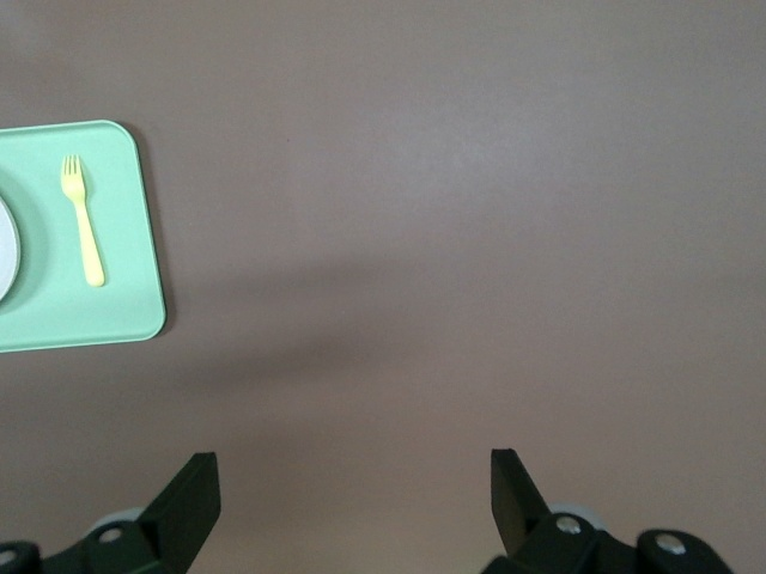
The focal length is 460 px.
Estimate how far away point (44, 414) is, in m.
0.607
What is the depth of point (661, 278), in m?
0.558
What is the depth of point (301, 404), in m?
0.597
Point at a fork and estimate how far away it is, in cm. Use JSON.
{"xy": [80, 221], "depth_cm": 55.7}
